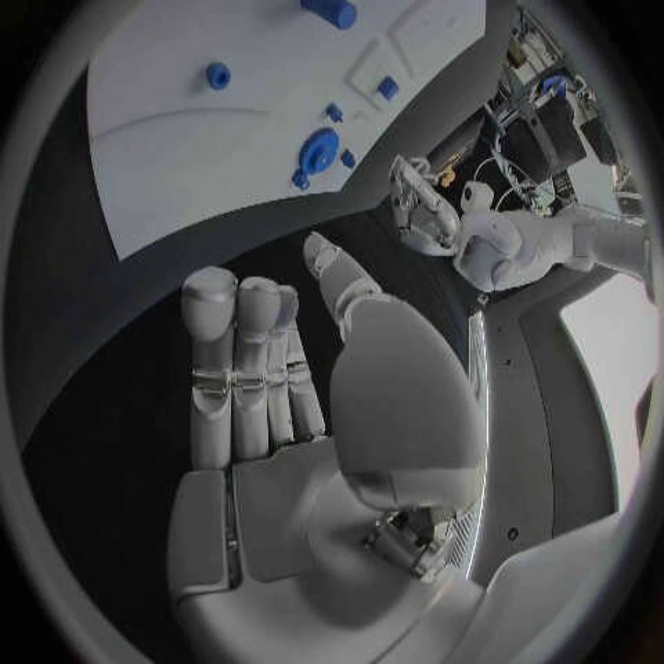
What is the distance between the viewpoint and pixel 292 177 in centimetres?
22.3

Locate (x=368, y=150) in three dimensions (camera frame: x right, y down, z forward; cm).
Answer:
(7.8, -26.8, 27.8)

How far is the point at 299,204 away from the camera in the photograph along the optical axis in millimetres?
312

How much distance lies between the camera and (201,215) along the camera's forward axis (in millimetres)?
162

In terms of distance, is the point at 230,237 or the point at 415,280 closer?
the point at 230,237

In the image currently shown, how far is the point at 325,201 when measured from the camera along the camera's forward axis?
1.243ft

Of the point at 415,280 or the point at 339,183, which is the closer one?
the point at 339,183

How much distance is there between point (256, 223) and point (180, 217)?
0.14 metres

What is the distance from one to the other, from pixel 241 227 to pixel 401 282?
1.23m

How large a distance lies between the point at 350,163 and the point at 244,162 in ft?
0.57

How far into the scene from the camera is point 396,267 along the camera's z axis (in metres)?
1.29

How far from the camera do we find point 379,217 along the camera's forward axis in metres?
1.38

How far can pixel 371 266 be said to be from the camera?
1107mm

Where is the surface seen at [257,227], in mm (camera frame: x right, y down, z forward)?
(-114, -138, 281)

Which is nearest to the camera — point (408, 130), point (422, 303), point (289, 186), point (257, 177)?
point (257, 177)

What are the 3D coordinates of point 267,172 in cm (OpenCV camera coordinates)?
(-7.0, -15.1, 18.5)

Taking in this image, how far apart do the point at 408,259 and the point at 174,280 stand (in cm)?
160.6

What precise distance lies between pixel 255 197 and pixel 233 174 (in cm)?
5.5

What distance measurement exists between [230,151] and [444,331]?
6.001 feet

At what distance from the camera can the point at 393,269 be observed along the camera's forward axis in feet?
4.11

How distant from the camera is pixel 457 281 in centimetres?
210.8

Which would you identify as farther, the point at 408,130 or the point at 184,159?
the point at 408,130

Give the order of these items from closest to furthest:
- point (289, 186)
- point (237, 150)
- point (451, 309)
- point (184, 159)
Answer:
point (184, 159)
point (237, 150)
point (289, 186)
point (451, 309)
